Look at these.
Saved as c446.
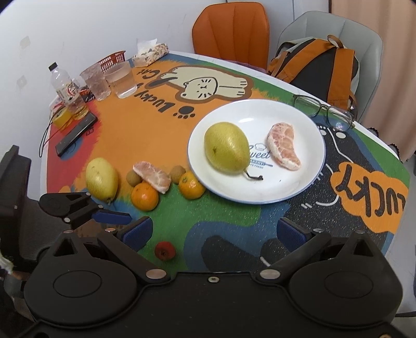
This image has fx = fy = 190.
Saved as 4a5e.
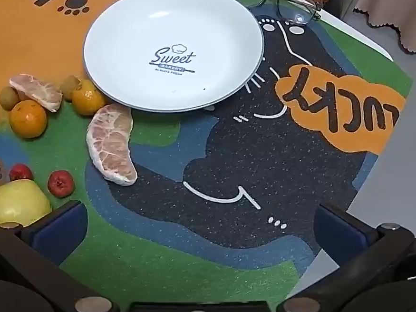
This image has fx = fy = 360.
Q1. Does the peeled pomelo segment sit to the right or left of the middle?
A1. left

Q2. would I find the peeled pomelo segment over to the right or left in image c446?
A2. right

